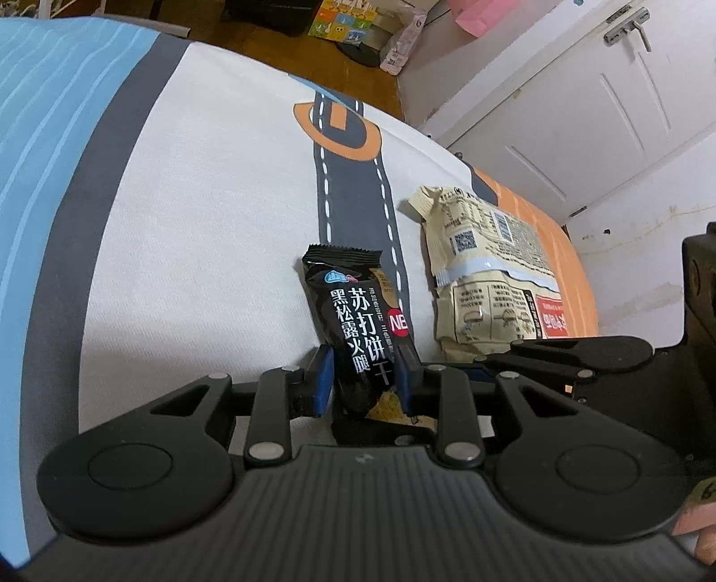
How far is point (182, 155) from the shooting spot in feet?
0.55

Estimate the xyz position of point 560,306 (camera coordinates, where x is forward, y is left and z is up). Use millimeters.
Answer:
(259, -175, -26)

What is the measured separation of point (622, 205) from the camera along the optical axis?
49.05 inches

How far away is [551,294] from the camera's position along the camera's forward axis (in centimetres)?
25.1

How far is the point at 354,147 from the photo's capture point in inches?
9.95

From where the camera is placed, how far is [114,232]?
0.13m

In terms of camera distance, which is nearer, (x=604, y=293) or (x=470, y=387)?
(x=470, y=387)

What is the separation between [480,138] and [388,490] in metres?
1.27

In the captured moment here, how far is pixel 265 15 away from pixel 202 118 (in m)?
1.20

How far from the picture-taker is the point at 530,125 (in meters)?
1.02

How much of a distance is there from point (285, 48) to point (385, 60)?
0.50 metres

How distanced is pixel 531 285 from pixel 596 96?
114.9 centimetres

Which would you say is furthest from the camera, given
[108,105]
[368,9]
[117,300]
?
[368,9]

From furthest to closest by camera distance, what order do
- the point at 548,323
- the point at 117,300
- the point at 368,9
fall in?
the point at 368,9, the point at 548,323, the point at 117,300

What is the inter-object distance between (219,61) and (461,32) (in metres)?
1.17

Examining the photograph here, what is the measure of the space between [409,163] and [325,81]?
0.99m

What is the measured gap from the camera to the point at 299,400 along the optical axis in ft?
0.34

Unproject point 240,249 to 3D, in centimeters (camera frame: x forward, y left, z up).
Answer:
(16.5, 6.3, 1.4)

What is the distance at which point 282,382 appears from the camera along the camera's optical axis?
0.09 m

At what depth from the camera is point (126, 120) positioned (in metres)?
0.15

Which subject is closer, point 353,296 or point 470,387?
point 470,387

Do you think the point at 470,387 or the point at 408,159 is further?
the point at 408,159

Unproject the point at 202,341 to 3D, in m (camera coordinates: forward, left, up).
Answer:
(0.135, 0.071, -0.029)
